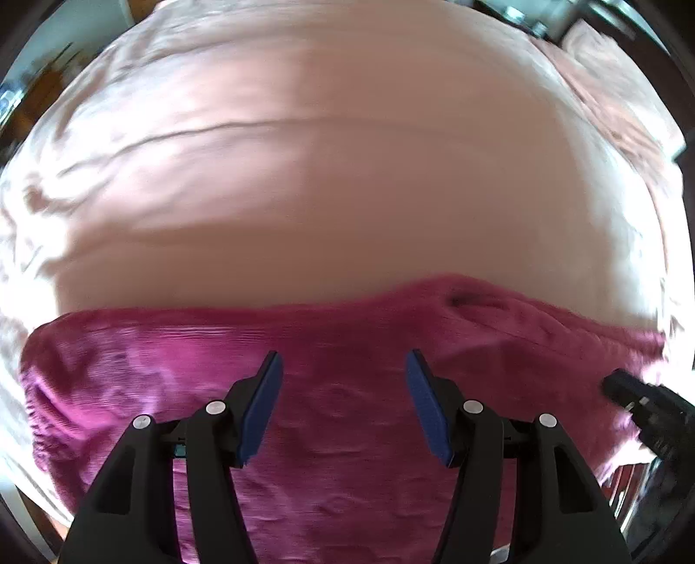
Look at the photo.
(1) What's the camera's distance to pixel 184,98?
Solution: Approx. 16.6 centimeters
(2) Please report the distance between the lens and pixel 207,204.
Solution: Approx. 17.9 centimeters
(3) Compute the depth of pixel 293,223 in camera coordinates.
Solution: Approx. 18.4 centimeters
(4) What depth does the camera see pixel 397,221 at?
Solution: Approx. 18.8 centimeters
